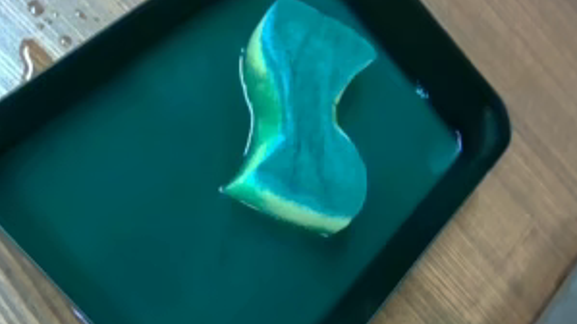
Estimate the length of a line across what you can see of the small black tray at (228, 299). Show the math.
True size ≈ 18.8 cm
Edge pixels: (122, 17), (385, 296)
Size in the image = sqrt((385 - 122)^2 + (296 - 17)^2) = 383 px
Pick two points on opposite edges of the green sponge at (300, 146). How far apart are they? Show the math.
True size ≈ 11.7 cm
Edge pixels: (289, 223), (322, 13)
Size in the image = sqrt((322 - 289)^2 + (223 - 13)^2) = 213 px
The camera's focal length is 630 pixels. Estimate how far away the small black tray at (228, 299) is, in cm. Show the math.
Distance from the camera = focal length * true size / size in the image = 630 * 18.8 / 383 = 30.9 cm
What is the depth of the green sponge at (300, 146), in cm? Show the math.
Distance from the camera = focal length * true size / size in the image = 630 * 11.7 / 213 = 34.6 cm
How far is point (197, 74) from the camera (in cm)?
33.8
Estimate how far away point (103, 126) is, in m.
0.312
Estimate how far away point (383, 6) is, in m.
0.370
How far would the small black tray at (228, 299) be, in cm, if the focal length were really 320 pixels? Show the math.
Distance from the camera = focal length * true size / size in the image = 320 * 18.8 / 383 = 15.7 cm
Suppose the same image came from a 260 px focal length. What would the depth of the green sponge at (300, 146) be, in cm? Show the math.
Distance from the camera = focal length * true size / size in the image = 260 * 11.7 / 213 = 14.3 cm
